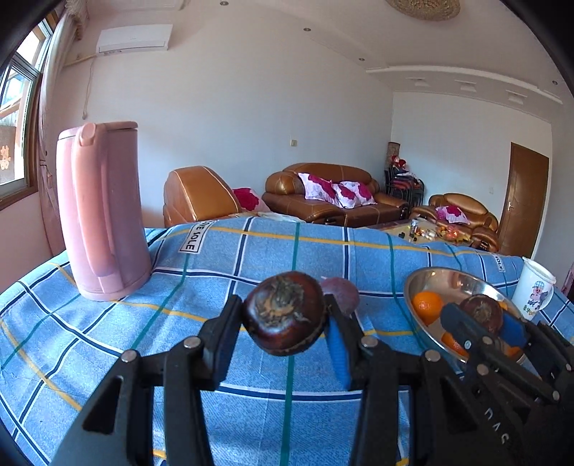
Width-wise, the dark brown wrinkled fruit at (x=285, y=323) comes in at 0.040 metres.
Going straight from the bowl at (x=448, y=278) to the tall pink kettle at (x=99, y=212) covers 0.487 metres.
